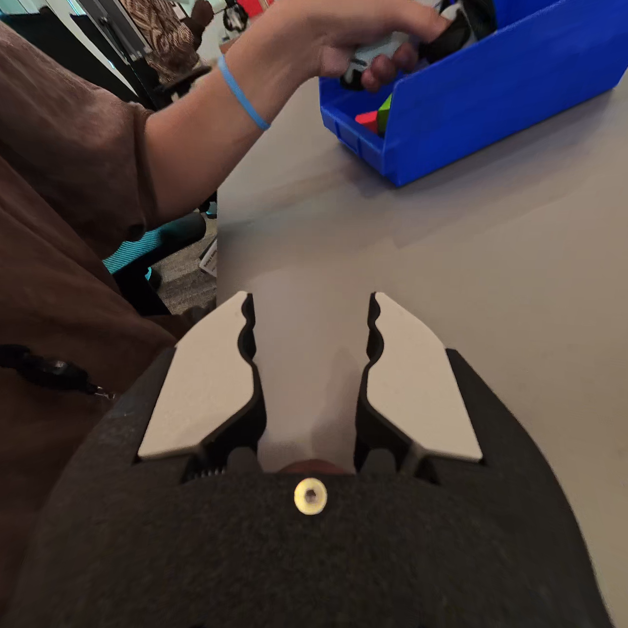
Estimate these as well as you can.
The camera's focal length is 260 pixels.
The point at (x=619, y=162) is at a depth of 24 cm.
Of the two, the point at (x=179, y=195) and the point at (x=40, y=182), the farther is the point at (x=179, y=195).
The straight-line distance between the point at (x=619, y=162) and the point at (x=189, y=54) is 220 cm.
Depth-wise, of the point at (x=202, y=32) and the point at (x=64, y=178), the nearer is the point at (x=64, y=178).
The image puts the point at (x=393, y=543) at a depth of 4 cm.
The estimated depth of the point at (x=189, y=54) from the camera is 158 cm.
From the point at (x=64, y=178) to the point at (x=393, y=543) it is 37 cm.
